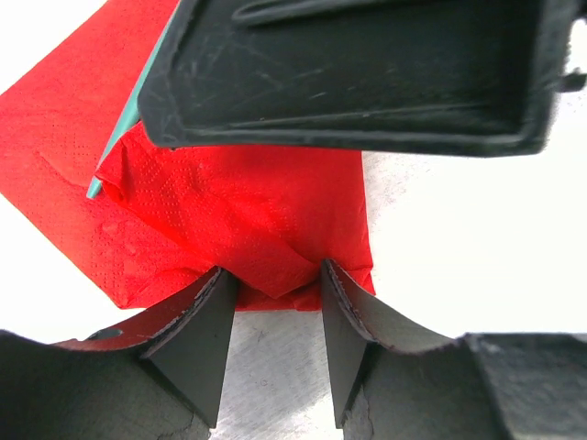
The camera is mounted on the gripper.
Operator: Say whether the point at <201, 194> sits closer to the lens than the point at <444, 324> does.
Robot: yep
Operator: What's the depth to the point at <557, 136> in cm? Just the number.
Robot: 17.2
Operator: Does the point at <548, 307> fall at a range of less than 22cm from the camera?
Robot: yep
